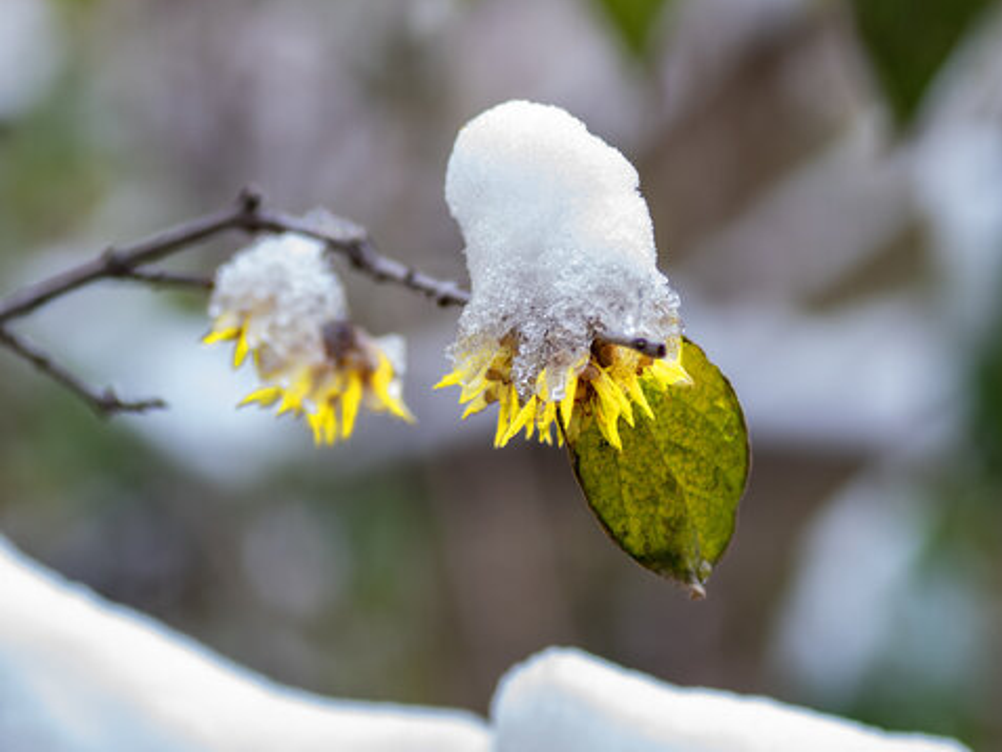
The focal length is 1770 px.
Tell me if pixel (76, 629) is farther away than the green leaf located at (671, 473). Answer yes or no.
yes
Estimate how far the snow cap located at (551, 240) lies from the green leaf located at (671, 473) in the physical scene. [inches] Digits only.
1.6
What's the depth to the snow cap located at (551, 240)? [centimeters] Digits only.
24.9
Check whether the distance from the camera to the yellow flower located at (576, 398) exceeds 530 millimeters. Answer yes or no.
no
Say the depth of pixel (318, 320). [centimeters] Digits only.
29.0
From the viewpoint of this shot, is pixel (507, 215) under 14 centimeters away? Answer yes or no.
no
